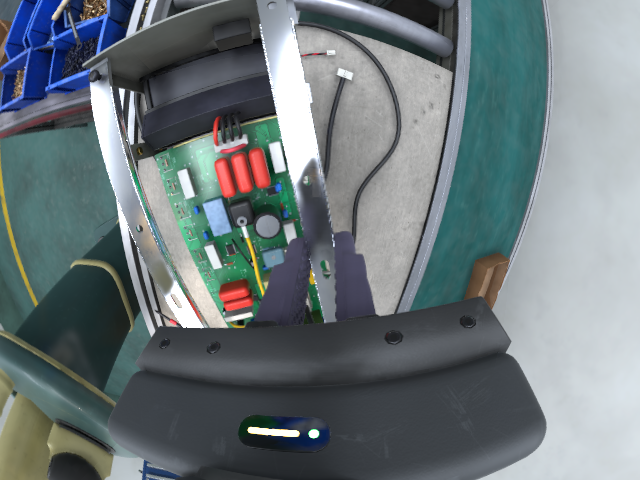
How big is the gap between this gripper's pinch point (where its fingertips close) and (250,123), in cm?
11.0

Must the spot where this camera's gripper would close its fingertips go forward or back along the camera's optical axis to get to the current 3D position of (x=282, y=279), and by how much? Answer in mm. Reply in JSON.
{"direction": "back", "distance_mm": 43}

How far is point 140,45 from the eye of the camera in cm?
8.2

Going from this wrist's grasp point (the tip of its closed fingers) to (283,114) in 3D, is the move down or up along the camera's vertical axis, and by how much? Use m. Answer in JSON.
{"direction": "up", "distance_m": 0.069}

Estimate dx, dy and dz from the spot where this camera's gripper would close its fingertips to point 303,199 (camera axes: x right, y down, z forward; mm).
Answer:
(-11, -28, -21)

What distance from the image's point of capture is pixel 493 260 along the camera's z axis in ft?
1.787

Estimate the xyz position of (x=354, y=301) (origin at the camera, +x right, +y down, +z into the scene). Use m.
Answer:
(0.013, 0.023, 0.088)

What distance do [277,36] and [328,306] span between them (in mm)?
170

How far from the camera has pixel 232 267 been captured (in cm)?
21.7

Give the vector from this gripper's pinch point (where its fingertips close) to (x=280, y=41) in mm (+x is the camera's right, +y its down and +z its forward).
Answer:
(-21, -104, -61)

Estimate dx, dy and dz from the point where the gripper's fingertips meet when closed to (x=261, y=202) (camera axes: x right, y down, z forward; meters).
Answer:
(-0.051, -0.037, 0.046)

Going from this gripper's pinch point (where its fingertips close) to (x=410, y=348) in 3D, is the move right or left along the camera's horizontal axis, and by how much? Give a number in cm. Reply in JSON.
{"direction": "right", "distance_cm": 2.0}

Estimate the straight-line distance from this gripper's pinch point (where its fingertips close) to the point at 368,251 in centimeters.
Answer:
31.9

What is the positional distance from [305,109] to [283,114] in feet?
0.037

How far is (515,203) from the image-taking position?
520 mm

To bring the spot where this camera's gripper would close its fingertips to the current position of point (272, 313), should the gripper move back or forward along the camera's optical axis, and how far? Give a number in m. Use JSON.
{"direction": "back", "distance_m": 0.063}

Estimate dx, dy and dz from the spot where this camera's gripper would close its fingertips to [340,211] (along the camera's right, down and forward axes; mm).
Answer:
(33, -54, 257)

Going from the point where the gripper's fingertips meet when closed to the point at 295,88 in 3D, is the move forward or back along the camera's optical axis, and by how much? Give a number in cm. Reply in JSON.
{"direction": "back", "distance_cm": 4.9}

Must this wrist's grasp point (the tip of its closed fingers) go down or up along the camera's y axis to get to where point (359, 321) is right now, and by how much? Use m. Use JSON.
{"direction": "down", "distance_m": 0.017}
